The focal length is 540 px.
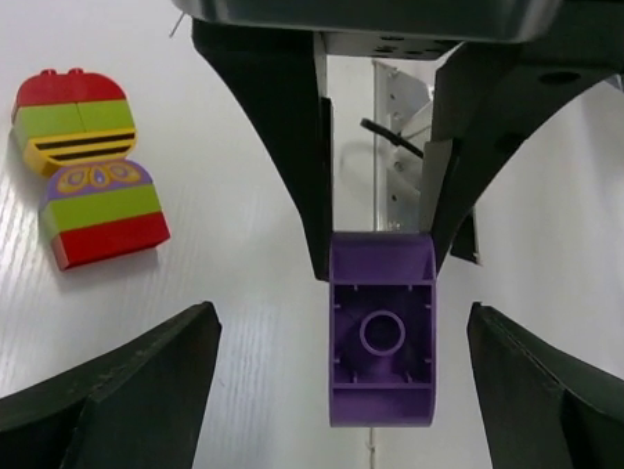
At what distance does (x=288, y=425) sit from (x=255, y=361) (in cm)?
5.2

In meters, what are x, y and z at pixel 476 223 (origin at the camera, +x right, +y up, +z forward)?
(0.176, 0.012, 0.566)

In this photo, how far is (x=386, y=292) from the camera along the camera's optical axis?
16.4 centimetres

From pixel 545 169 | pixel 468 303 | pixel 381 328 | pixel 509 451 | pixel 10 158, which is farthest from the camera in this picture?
pixel 545 169

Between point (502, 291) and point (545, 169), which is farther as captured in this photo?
point (545, 169)

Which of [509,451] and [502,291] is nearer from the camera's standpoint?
[509,451]

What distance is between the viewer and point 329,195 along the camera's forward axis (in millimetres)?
166

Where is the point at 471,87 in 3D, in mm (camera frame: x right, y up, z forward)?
(39, 36, 132)

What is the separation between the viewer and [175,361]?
0.12 m

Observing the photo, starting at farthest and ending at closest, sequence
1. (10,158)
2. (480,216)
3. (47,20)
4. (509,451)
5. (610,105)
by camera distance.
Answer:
(610,105), (480,216), (47,20), (10,158), (509,451)

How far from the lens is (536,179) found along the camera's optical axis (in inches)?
25.68

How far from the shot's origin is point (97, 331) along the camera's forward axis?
1.158 ft

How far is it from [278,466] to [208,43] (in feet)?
1.10

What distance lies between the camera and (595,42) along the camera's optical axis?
0.10 metres

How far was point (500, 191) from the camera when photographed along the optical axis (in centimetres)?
60.5

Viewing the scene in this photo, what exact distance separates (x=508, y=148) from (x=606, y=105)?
82.7 cm

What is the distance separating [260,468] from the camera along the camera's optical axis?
0.37m

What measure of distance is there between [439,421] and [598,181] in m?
0.47

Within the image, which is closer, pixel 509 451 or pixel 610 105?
pixel 509 451

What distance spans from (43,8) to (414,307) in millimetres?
387

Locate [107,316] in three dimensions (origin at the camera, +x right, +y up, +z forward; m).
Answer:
(-0.130, -0.053, 0.359)

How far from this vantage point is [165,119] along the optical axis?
1.419 ft

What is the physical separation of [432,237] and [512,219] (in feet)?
1.52
